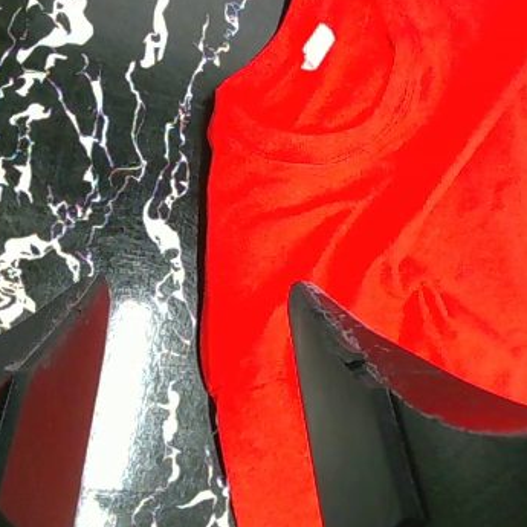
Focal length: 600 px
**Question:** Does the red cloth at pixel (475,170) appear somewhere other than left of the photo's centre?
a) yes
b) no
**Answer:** a

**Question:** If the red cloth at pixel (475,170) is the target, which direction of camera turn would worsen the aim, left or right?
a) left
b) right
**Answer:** a

